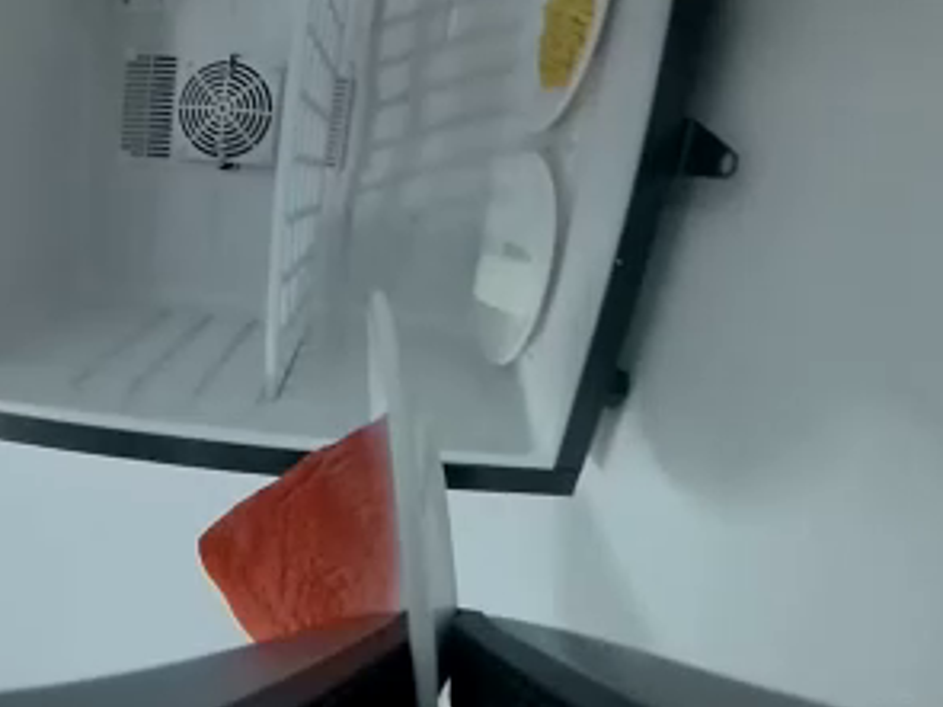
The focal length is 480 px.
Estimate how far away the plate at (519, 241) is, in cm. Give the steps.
Physical size ≈ 15.0 cm
Opposite edges: (497, 363), (534, 155)
Size in the image = sqrt((534 - 497)^2 + (363 - 155)^2) = 211 px
Distance = focal length * physical size / size in the image = 480 * 15.0 / 211 = 34.1 cm
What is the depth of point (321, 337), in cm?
39.2
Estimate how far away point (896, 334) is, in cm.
14.2
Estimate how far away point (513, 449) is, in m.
0.292
